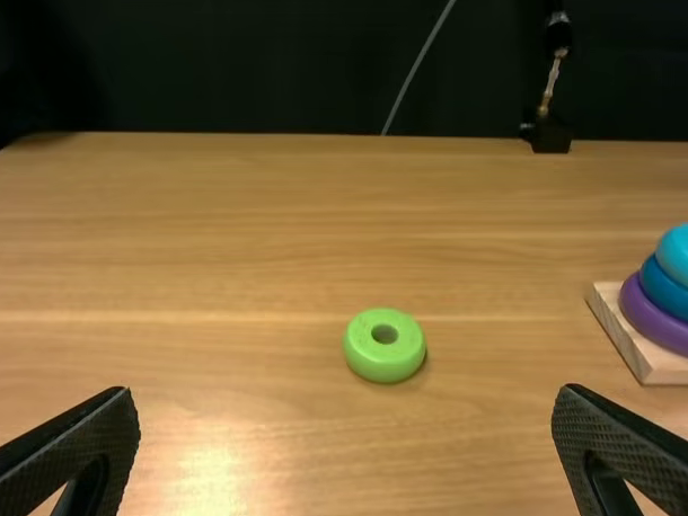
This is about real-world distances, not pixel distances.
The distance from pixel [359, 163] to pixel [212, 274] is 250 mm.
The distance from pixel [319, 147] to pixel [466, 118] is 212 mm.
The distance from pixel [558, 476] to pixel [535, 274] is 177 mm.
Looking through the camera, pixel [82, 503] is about 65 mm away.
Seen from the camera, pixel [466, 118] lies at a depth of 614 mm.
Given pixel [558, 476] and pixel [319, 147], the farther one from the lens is pixel [319, 147].
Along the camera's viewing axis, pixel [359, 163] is 531 mm out.
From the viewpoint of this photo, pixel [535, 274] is 366 mm away.
